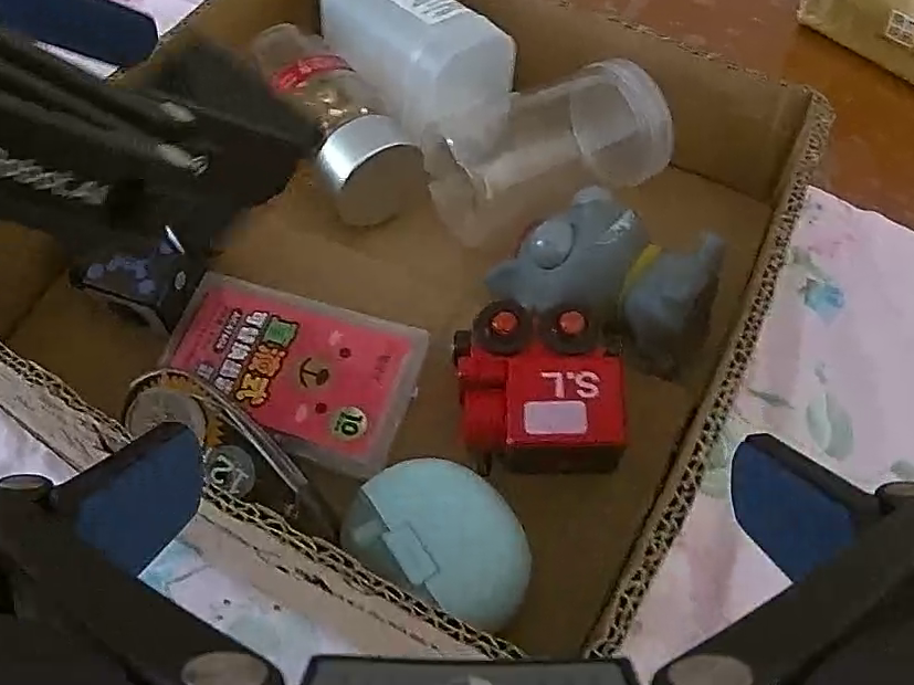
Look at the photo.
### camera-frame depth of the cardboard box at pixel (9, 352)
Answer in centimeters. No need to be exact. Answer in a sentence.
Relative to the camera, the cardboard box at pixel (9, 352) sits at a depth of 21 centimeters.

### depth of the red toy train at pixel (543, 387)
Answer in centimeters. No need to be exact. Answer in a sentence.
Relative to the camera, the red toy train at pixel (543, 387) sits at a depth of 24 centimeters.

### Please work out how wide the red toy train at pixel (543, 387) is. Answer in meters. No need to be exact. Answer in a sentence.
In reality, the red toy train at pixel (543, 387) is 0.05 meters wide.

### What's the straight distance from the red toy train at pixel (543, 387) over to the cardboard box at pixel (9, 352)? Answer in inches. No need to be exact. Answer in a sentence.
The vector from the red toy train at pixel (543, 387) to the cardboard box at pixel (9, 352) has a length of 6 inches.

